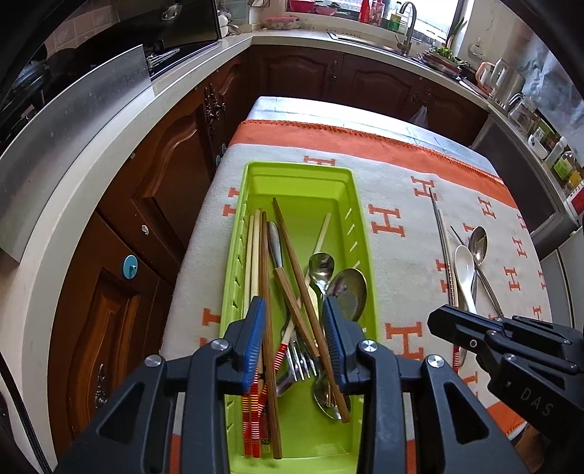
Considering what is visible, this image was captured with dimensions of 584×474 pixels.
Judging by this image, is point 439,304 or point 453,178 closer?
point 439,304

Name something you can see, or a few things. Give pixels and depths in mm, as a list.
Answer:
- green tray [360, 233]: 201 mm

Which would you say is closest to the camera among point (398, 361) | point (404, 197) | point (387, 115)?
point (398, 361)

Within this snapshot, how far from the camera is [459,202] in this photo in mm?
299

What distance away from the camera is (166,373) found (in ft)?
0.213

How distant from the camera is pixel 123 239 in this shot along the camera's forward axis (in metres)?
0.253

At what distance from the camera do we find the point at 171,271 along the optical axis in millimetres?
409

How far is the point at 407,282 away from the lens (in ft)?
0.728

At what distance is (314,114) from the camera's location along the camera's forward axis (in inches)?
15.04

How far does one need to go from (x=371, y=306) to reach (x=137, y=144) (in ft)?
1.058

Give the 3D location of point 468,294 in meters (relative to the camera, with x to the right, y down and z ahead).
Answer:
(0.214, 0.056, 0.204)

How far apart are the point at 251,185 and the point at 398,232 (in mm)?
184

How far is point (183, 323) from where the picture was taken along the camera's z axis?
0.183 meters

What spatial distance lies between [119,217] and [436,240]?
427 millimetres

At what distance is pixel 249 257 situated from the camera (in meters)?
0.213

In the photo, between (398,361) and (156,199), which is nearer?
(398,361)

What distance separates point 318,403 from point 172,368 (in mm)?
138

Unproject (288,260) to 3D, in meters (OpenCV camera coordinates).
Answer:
(-0.002, 0.013, 0.222)
